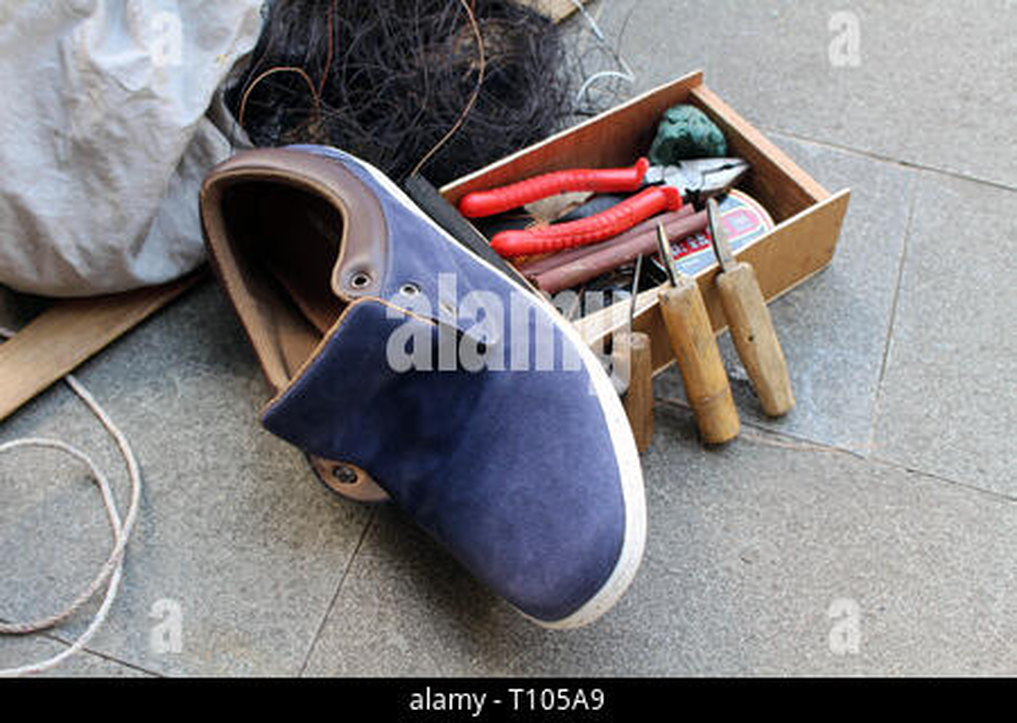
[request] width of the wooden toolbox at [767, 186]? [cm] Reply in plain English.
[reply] The wooden toolbox at [767, 186] measures 18 cm across.
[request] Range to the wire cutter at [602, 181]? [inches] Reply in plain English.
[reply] In camera coordinates, the wire cutter at [602, 181] has a depth of 38 in.
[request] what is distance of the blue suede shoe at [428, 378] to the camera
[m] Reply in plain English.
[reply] The depth of the blue suede shoe at [428, 378] is 0.80 m.
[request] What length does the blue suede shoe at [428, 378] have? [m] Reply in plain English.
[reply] The true length of the blue suede shoe at [428, 378], not its pixel size, is 0.32 m.
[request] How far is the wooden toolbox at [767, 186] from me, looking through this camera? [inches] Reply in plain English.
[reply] The distance between the lens and the wooden toolbox at [767, 186] is 39 in.
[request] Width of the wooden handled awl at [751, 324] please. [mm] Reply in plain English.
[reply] The width across the wooden handled awl at [751, 324] works out to 25 mm.
